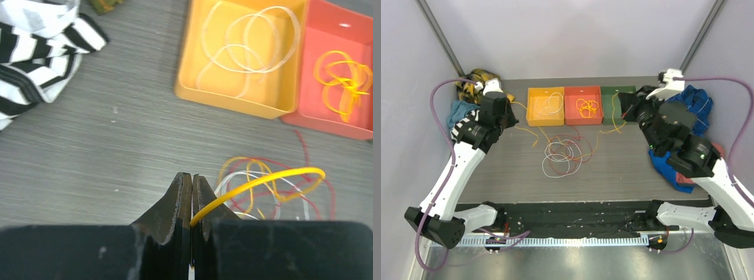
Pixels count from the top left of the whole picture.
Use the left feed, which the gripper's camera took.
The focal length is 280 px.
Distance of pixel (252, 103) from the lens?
around 0.402 meters
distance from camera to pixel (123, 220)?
around 0.398 meters
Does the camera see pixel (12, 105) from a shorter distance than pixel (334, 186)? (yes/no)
yes
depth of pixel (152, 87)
around 0.434 meters
